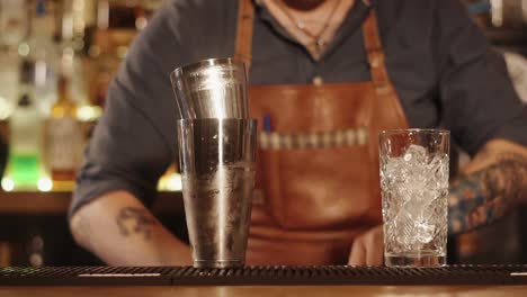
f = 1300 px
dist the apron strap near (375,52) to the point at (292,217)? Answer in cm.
33
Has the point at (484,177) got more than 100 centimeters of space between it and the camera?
Yes
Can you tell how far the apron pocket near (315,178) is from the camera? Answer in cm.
208
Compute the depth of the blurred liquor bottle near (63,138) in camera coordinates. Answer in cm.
287
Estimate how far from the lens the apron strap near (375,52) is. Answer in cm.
220
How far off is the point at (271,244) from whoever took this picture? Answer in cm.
207
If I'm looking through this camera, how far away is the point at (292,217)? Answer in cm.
208
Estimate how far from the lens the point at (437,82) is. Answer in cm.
223
